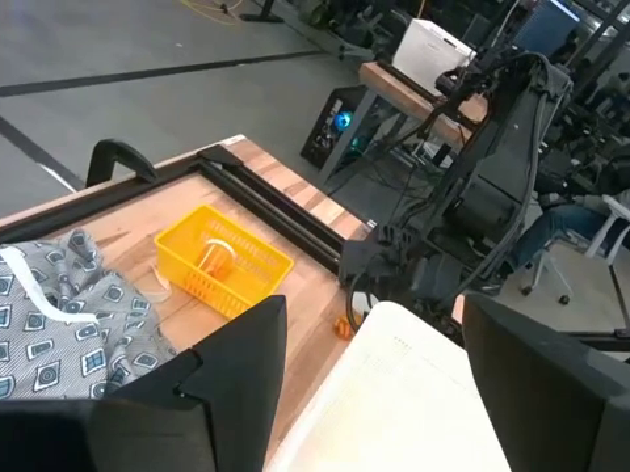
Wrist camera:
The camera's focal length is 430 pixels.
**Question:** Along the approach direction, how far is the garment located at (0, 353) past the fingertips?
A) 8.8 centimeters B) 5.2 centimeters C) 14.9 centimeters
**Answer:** C) 14.9 centimeters

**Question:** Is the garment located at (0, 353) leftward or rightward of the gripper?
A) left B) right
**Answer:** A) left

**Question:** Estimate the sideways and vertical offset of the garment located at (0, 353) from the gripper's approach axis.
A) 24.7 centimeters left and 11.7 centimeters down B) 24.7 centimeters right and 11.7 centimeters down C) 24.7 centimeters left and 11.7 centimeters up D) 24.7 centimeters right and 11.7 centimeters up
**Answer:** A) 24.7 centimeters left and 11.7 centimeters down

